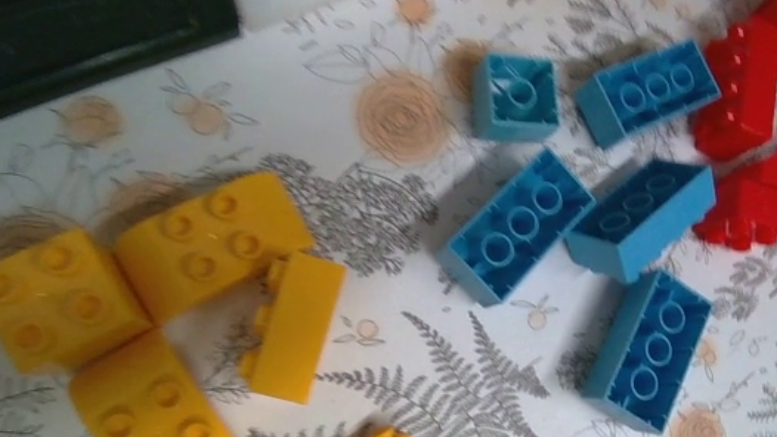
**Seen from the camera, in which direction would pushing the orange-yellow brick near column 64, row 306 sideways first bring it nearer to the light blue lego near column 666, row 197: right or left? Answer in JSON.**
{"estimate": "right"}

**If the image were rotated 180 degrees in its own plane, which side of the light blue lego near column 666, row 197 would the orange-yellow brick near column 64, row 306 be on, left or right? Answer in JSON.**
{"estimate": "right"}

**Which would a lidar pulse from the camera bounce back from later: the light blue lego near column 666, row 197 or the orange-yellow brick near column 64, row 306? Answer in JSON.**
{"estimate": "the light blue lego"}

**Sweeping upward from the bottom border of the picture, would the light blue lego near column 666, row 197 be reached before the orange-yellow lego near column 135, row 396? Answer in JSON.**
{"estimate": "no"}

